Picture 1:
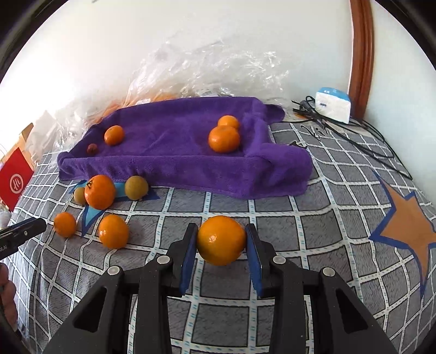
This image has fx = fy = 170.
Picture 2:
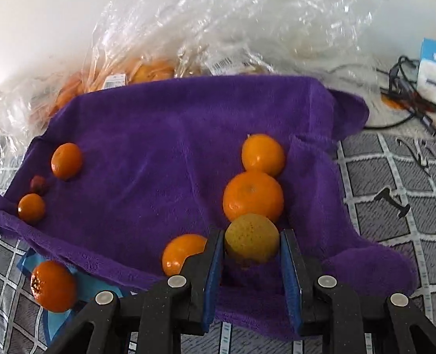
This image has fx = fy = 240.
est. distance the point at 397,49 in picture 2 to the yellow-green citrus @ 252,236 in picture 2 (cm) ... 42
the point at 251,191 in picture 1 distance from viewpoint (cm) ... 16
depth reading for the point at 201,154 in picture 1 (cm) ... 21
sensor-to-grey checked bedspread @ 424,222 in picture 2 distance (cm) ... 13
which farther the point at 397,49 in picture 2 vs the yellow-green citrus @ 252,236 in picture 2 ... point at 397,49 in picture 2
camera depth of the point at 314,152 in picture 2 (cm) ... 15
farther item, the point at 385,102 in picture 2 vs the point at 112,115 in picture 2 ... point at 112,115 in picture 2
